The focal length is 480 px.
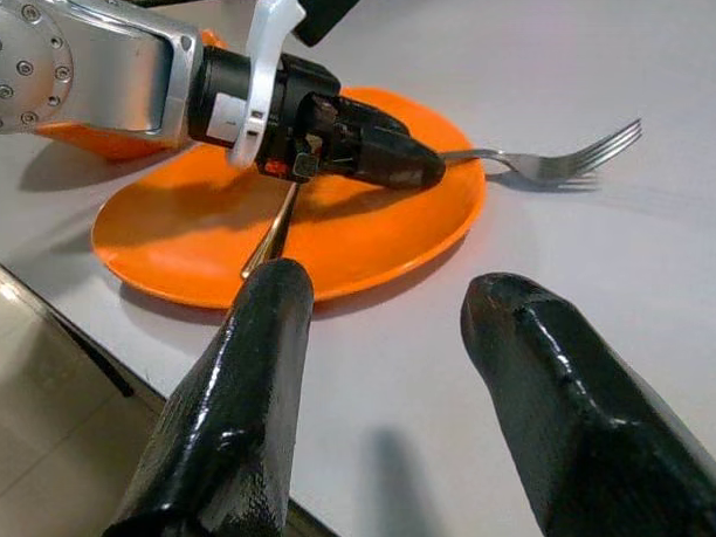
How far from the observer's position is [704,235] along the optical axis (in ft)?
0.69

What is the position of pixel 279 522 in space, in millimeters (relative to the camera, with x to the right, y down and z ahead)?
(-12, 37, 69)

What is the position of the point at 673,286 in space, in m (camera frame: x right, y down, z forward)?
(0.126, 0.007, 0.191)

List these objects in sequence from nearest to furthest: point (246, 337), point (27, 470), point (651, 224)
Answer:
point (246, 337) → point (651, 224) → point (27, 470)

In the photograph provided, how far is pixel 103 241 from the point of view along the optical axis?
25.1cm

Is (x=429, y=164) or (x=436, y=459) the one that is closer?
(x=436, y=459)

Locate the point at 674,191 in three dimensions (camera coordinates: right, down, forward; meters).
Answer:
(0.157, -0.039, 0.236)

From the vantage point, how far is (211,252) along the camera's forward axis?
9.85 inches

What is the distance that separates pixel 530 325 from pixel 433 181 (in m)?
0.20

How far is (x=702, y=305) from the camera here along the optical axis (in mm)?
182

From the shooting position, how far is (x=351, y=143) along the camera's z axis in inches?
9.58

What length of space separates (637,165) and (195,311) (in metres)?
0.24

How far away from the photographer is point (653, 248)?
0.684 ft

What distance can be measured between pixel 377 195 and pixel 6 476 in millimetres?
1144

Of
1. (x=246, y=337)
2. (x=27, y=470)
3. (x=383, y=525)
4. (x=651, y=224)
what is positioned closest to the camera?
(x=246, y=337)

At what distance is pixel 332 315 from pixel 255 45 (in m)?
0.13

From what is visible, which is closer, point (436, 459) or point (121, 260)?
point (436, 459)

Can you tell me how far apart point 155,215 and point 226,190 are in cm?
4.6

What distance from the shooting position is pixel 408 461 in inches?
6.11

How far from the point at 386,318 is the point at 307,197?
0.366 feet

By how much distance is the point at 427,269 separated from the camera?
22.2cm

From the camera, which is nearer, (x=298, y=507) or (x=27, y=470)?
(x=298, y=507)

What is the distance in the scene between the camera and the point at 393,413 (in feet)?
0.56
